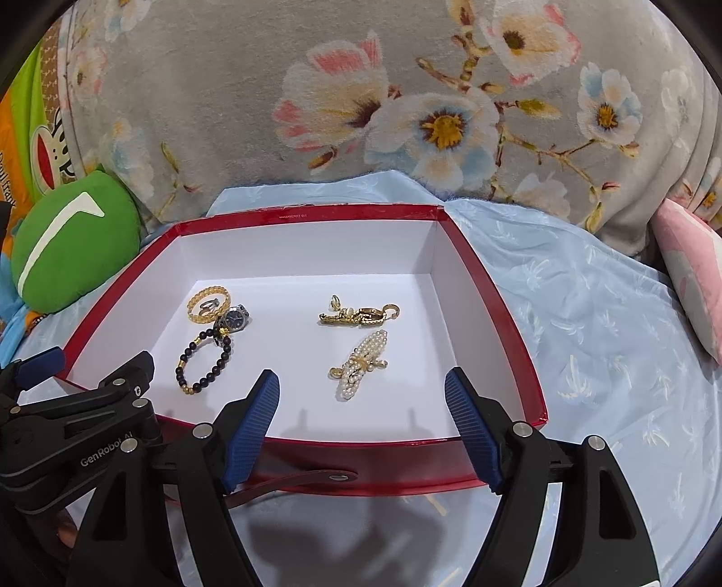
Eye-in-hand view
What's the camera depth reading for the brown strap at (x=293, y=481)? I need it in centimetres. Roughly 12.5 cm.
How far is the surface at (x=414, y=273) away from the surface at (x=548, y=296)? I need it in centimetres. Roughly 17.5 cm.
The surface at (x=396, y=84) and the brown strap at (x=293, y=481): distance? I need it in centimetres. Roughly 45.0 cm.
